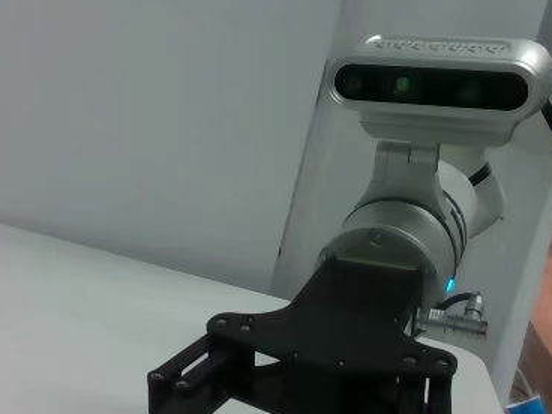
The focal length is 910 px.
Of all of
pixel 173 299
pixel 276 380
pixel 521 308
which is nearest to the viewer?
pixel 276 380

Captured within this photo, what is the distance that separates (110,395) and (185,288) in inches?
9.60

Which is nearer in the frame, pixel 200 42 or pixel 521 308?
pixel 200 42

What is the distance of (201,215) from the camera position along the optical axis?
2.789 ft

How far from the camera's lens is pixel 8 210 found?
2.784 ft

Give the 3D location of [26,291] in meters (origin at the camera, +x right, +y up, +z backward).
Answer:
(-0.191, -0.065, -0.689)

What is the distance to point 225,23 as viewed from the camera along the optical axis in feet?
2.68

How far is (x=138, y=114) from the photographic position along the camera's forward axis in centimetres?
83.1

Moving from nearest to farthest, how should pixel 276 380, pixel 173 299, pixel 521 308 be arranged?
1. pixel 276 380
2. pixel 173 299
3. pixel 521 308

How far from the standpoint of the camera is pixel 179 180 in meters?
0.84

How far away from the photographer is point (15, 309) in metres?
0.65

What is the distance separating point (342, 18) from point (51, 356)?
16.27 inches

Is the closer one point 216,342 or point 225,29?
point 216,342

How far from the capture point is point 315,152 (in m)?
0.85

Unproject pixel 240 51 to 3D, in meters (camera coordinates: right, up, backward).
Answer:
(-0.032, 0.140, -0.822)

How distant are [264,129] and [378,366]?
0.52 meters

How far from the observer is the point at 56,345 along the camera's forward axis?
0.60 meters

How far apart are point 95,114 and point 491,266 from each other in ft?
1.36

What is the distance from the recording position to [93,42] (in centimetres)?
81.9

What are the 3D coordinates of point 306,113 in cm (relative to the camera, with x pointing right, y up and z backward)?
(2.8, 8.5, -83.5)

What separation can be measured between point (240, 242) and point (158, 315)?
0.17 metres

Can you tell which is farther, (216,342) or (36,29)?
(36,29)

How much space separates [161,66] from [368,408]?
1.782 ft
